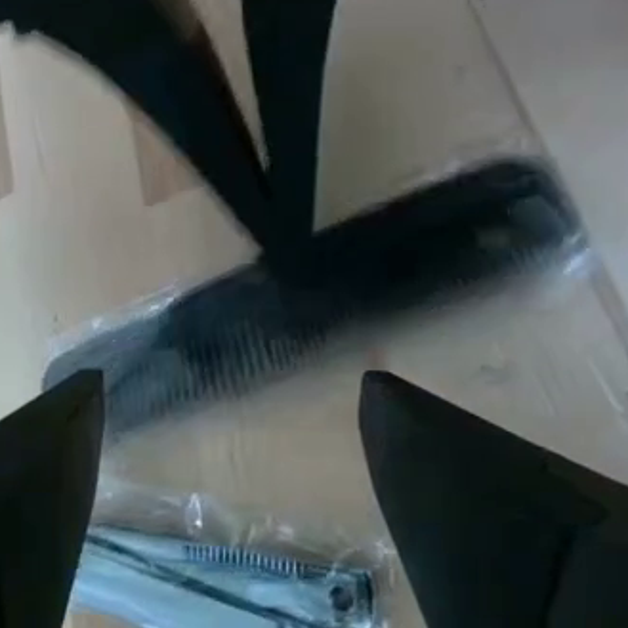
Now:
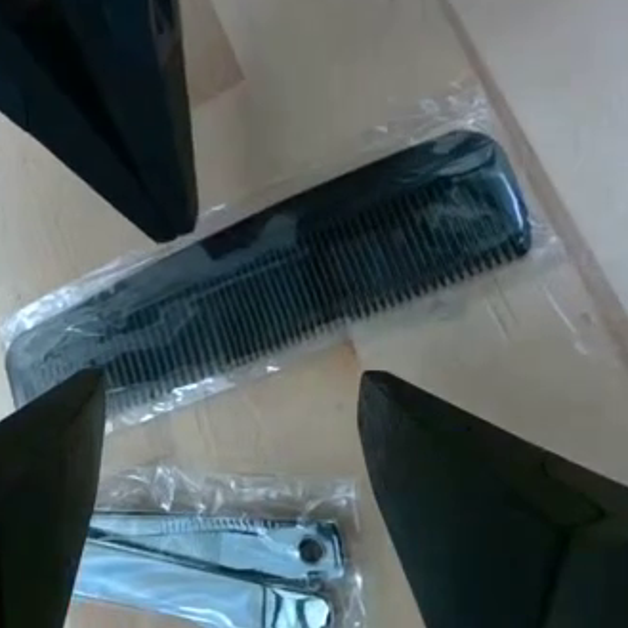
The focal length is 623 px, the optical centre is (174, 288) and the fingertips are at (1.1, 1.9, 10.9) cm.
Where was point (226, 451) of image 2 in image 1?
[257, 484]
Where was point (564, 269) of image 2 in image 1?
[610, 346]
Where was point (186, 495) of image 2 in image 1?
[217, 524]
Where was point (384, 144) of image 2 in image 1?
[431, 176]
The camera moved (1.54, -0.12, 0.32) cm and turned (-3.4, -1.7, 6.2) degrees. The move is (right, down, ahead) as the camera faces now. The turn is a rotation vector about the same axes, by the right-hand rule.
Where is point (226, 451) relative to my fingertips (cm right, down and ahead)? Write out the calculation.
In image 1: (257, 484)
Lens distortion: small
Without the rotation = (257, 484) rotated by (3.4, 1.7, -6.2) degrees = (293, 434)
Shift in x = 293 - 226 = 67 px
Pixels from centre = 293 - 174 = 119 px
Depth = (focal length × move right - pixels from centre × move ahead) / shift = (623 × 1.54 - 119 × 0.32) / 67 = (959.42 - 38.08) / 67 = 921.34 / 67 = 13.8 cm
Right of the camera = (x - centre x) × depth / focal length = (226 - 174) × 13.8 / 623 = 1.2 cm
Down from the camera = (y - centre y) × depth / focal length = (451 - 288) × 13.8 / 623 = 3.6 cm
Offset = (right, down, depth) - fingertips = (1.2, 3.6, 13.8) - (1.1, 1.9, 10.9) = (0.1, 1.7, 2.9) cm
Between the fingers? no
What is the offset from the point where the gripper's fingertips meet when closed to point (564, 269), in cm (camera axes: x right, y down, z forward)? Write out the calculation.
In image 1: (610, 346)
Lens distortion: small
Without the rotation = (610, 346) rotated by (3.4, 1.7, -6.2) degrees = (639, 260)
Shift in x = 639 - 564 = 75 px
Pixels from centre = 639 - 174 = 465 px
Depth = (focal length × move right - pixels from centre × move ahead) / shift = (623 × 1.54 - 465 × 0.32) / 75 = (959.42 - 148.8) / 75 = 810.62 / 75 = 10.8 cm
Right of the camera = (x - centre x) × depth / focal length = (564 - 174) × 10.8 / 623 = 6.8 cm
Down from the camera = (y - centre y) × depth / focal length = (269 - 288) × 10.8 / 623 = -0.3 cm
Offset = (right, down, depth) - fingertips = (6.8, -0.3, 10.8) - (1.1, 1.9, 10.9) = (5.7, -2.2, -0.1) cm
Between the fingers? no
